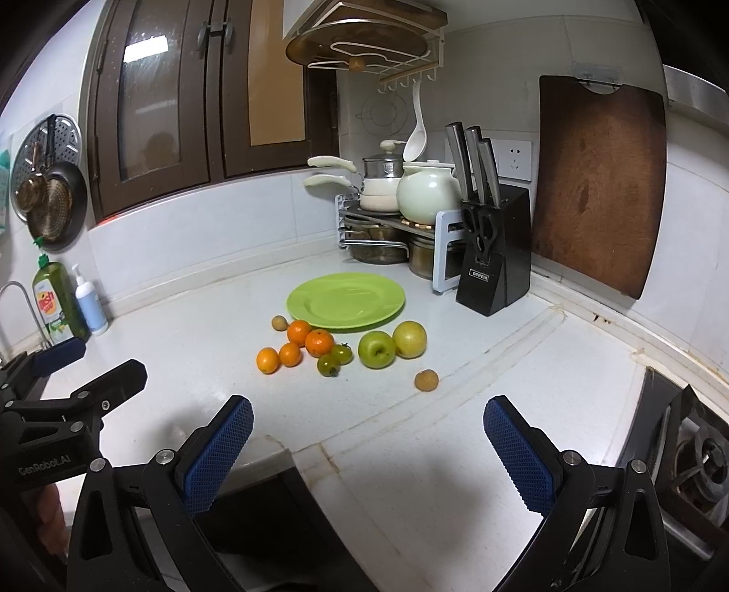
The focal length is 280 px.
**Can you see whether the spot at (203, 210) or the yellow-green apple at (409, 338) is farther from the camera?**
Farther: the spot at (203, 210)

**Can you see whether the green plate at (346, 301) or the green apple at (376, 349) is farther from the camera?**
Farther: the green plate

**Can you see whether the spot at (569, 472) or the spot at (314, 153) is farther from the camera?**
Farther: the spot at (314, 153)

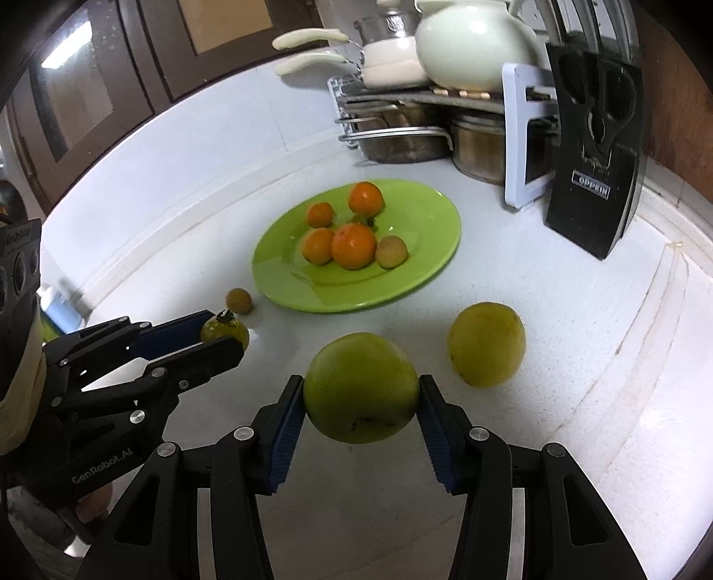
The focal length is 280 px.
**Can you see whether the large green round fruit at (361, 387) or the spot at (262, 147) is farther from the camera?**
Farther: the spot at (262, 147)

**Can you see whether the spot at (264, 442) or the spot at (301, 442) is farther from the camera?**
Farther: the spot at (301, 442)

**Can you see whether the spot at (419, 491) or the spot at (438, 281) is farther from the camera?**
Farther: the spot at (438, 281)

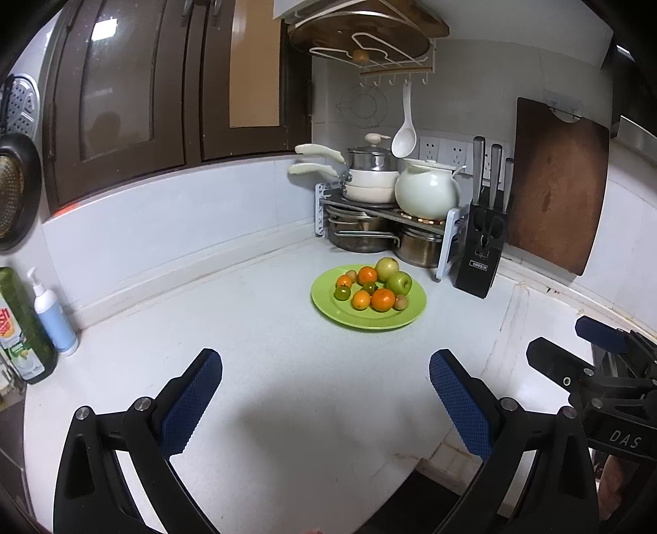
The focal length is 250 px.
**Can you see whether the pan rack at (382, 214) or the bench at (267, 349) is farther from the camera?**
Farther: the pan rack

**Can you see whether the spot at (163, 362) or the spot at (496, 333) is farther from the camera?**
Farther: the spot at (496, 333)

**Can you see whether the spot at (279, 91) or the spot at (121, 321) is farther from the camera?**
Farther: the spot at (279, 91)

